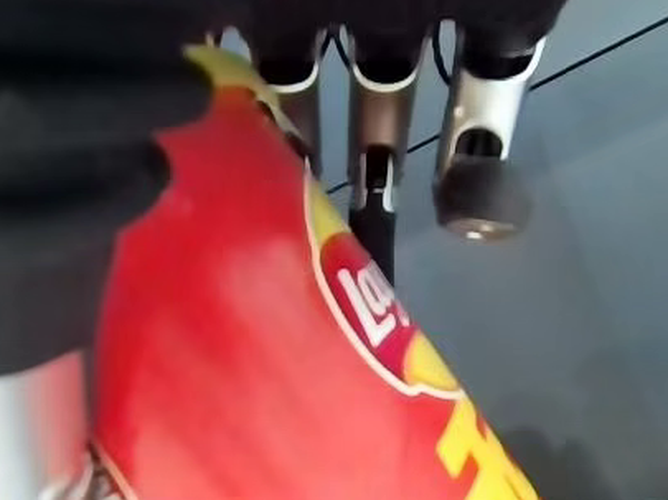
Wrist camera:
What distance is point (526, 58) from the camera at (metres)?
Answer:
0.112 m or so.
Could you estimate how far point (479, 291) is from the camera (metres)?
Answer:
The camera is 0.278 m from point (479, 291).
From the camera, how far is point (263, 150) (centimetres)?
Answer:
About 9.0 cm from the camera.
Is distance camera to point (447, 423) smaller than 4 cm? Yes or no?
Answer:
no
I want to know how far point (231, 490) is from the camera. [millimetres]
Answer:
Around 78 mm.
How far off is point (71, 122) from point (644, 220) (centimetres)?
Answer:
Somewhere around 28.2 cm.
